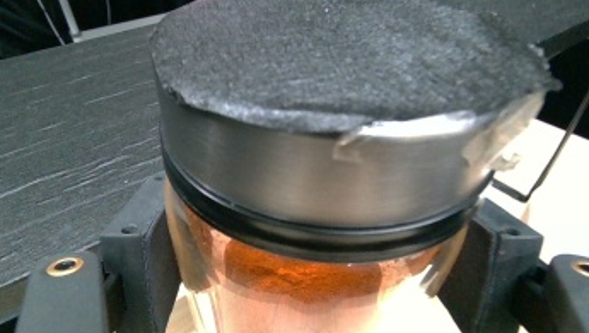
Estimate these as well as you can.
Operator: Depth-wise, how much farther is pixel x=524, y=181 than pixel x=574, y=40?
A. 9.0 in B. 2.7 in C. 4.9 in
Robot: A
Operator: How far off is pixel x=524, y=181 from the lid near x=333, y=99?
A. 10.9 in B. 38.6 in C. 72.7 in D. 20.5 in
Robot: D
Operator: Looking at this photo, what's the depth of the lid near x=333, y=99?
A. 4.0 in B. 0.9 in C. 1.9 in D. 8.5 in
Robot: C
Operator: Say the depth of pixel x=571, y=168.
A. 20.6 in B. 12.8 in
Robot: A
Operator: How much is the distance from pixel x=139, y=108 to pixel x=533, y=275?
A. 11.8 in B. 2.0 in C. 6.5 in D. 3.6 in
Robot: C
Operator: Which is farther from the spot the photo was taken from, pixel x=139, y=108 or pixel x=523, y=178?
A. pixel x=523, y=178 B. pixel x=139, y=108
Robot: A
